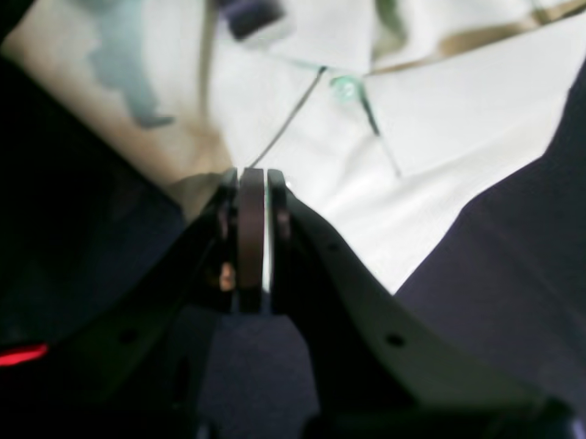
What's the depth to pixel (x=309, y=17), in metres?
0.14
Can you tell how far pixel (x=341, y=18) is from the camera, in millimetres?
143
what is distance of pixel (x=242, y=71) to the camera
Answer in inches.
5
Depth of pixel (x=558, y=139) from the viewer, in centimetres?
22
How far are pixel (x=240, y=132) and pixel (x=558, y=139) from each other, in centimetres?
20
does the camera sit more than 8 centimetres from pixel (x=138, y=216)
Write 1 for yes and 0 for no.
1
